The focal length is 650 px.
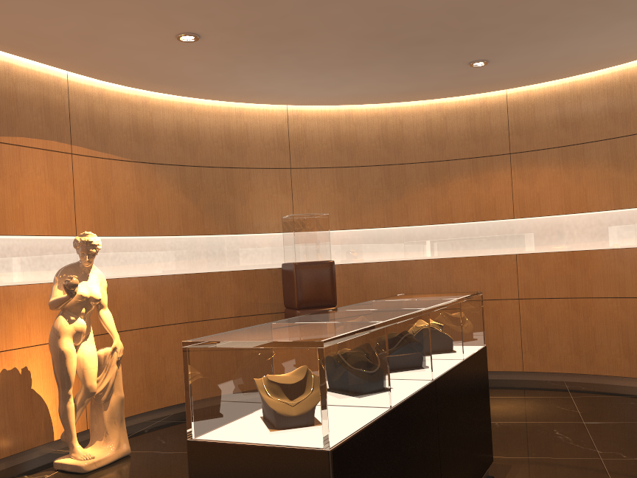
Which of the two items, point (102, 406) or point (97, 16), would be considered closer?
point (97, 16)

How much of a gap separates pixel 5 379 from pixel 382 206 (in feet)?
14.4

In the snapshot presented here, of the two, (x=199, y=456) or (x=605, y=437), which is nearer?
(x=199, y=456)

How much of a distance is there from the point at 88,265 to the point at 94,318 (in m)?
1.07

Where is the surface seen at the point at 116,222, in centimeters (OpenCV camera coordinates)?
(-195, -16, 639)

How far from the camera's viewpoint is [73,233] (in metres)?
5.96

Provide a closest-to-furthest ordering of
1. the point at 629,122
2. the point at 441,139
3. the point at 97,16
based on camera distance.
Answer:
1. the point at 97,16
2. the point at 629,122
3. the point at 441,139

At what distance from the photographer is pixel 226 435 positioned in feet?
7.88

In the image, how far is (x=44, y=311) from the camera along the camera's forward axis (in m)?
5.61

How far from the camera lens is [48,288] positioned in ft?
18.6

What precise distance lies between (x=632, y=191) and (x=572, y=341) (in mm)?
1723

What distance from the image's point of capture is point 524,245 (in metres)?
7.36

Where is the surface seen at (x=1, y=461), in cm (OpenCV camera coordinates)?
(-250, 176, 520)

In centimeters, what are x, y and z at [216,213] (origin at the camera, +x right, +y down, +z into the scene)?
(-112, -28, 723)

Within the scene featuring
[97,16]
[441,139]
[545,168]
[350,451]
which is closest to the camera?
[350,451]

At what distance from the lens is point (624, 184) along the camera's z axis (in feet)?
21.9

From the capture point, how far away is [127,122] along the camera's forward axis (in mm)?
6592

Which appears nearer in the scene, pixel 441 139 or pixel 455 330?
pixel 455 330

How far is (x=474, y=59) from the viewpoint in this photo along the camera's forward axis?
6164 millimetres

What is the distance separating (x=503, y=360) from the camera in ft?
24.5

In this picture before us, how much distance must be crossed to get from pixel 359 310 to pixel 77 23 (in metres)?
3.06

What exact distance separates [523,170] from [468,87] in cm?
113

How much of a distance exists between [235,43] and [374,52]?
1.24 meters
